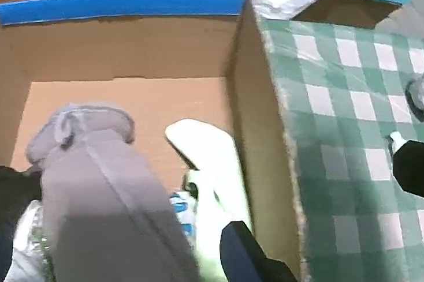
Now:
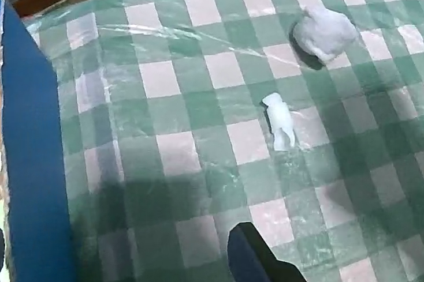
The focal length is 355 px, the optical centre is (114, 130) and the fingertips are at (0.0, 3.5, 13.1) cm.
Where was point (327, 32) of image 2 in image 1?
out of view
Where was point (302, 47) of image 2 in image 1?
[416, 101]
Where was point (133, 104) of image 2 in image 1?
[305, 115]
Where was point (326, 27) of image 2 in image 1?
out of view
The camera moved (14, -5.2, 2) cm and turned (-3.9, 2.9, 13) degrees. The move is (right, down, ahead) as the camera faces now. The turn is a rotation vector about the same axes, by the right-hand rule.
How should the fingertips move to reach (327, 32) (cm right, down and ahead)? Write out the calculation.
Same point in image 1: out of view, so can't triangulate
Depth ≈ 25.6 cm
Right of the camera ≈ 18.3 cm
Down from the camera ≈ -8.5 cm
From the fingertips = (right, down, depth) - fingertips = (18.3, -8.5, 25.6) - (0.0, 3.5, 13.1) = (18.3, -12.0, 12.5) cm
If I closed now, would that point be between the fingertips? no
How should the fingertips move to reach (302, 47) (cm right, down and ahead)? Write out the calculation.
Same point in image 1: (416, 101)
Lens distortion: too large to triangulate
Depth ≈ 28.2 cm
Right of the camera ≈ 17.1 cm
Down from the camera ≈ -7.6 cm
From the fingertips = (right, down, depth) - fingertips = (17.1, -7.6, 28.2) - (0.0, 3.5, 13.1) = (17.1, -11.1, 15.1) cm
If I closed now, would that point be between the fingertips? no
